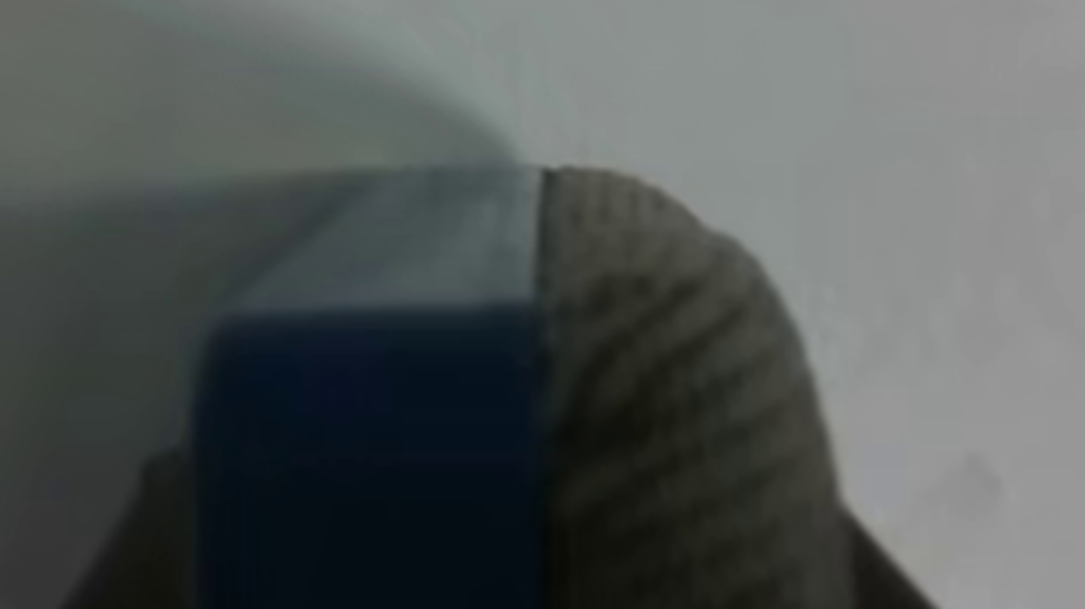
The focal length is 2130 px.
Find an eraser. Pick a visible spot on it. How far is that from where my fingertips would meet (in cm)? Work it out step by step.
Where the fingertips would meet: at (478, 608), depth ≈ 12.0 cm
Eraser: at (509, 568), depth ≈ 8.2 cm
Forward = object depth - fingertip depth = 8.2 - 12.0 = -3.8 cm
Right of the fingertips ≈ 0.0 cm
Down from the fingertips ≈ -1.0 cm
Total distance = sqrt(forward^2 + right^2 + down^2) = sqrt((-3.8)^2 + 0.0^2 + (-1.0)^2) = 3.9 cm
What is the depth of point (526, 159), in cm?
18.8
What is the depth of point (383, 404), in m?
0.082
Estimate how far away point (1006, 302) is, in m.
0.211
